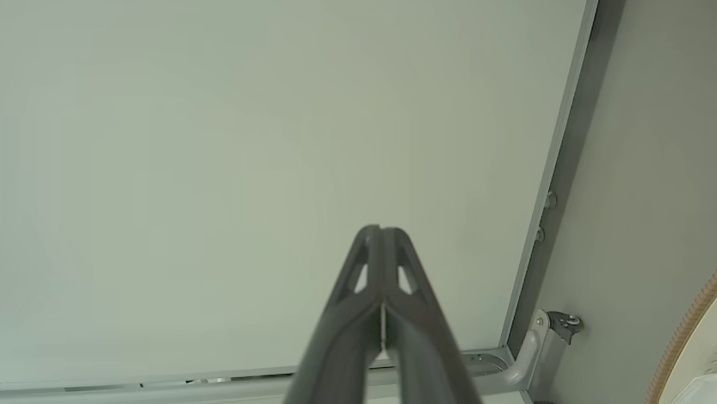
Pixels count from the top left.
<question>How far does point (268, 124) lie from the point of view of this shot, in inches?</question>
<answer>27.6 inches.</answer>
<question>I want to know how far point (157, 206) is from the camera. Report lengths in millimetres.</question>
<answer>750 millimetres.</answer>
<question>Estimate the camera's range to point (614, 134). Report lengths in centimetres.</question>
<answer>69.8 centimetres.</answer>
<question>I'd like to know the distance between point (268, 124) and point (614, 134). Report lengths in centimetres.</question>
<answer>57.9 centimetres.</answer>
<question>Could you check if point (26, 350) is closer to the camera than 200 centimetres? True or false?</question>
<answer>True.</answer>
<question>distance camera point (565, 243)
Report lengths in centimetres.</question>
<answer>85.6 centimetres.</answer>
